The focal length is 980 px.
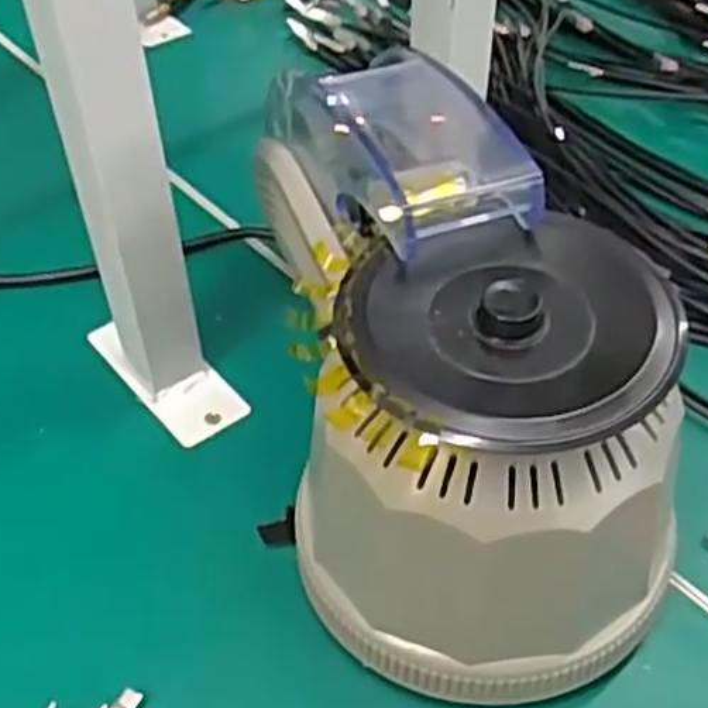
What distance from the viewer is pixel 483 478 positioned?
31.9 centimetres

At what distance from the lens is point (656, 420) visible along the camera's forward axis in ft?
1.117

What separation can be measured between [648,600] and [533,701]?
6.2cm

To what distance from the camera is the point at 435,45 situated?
0.497m

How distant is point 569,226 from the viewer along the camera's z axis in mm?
367

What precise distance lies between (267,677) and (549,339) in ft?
0.606

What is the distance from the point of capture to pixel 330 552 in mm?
388

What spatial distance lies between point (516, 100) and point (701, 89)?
0.450ft

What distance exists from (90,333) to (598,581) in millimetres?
304

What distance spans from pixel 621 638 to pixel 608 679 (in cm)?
2.4

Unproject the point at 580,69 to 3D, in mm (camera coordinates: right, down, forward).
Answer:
(161, -199, 704)

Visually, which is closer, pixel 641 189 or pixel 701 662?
pixel 701 662

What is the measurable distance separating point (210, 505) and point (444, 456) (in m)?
0.171

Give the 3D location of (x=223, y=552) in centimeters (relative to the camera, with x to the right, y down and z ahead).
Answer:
(-5.8, 8.9, 43.6)

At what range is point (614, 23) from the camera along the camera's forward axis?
75.5cm

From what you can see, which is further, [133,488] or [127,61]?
[133,488]

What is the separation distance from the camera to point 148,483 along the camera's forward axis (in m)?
0.470

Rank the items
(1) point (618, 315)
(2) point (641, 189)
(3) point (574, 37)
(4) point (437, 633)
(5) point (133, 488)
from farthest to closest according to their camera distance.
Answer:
(3) point (574, 37)
(2) point (641, 189)
(5) point (133, 488)
(4) point (437, 633)
(1) point (618, 315)

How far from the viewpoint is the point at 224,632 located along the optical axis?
0.409 m

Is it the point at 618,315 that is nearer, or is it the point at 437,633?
the point at 618,315

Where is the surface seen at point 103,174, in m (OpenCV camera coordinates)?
(-0.099, -0.071, 0.408)

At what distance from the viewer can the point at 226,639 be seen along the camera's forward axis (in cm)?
40.7

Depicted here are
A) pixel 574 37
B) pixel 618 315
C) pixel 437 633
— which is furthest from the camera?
pixel 574 37
